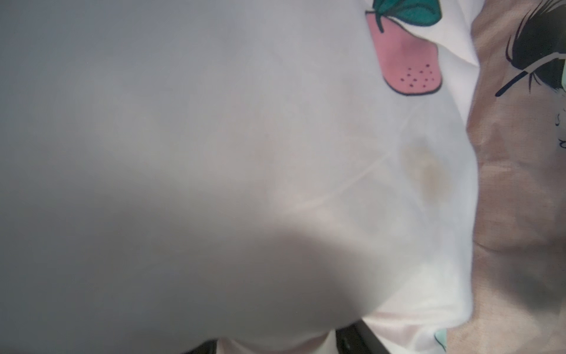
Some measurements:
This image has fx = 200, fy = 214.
Point column 388, row 27 closer than point column 497, row 103? Return JSON. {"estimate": true}
Is point column 456, row 19 more than 7 cm from where the picture was taken? Return JSON. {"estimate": true}
How far into the scene is point column 495, row 205, counting from the camera? Give it in centimetres. Return JSON. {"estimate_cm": 18.2}
I need to know which is nearer the camera, point column 399, row 26 or point column 498, row 274. Return JSON. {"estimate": "point column 399, row 26"}
From the camera, how far is point column 420, row 96? Give it in centimetres. Return JSON. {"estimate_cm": 9.5}
Calculate the distance from point column 388, row 27 to point column 497, row 103. Give it in centimetres. Return JSON. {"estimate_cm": 18.4}
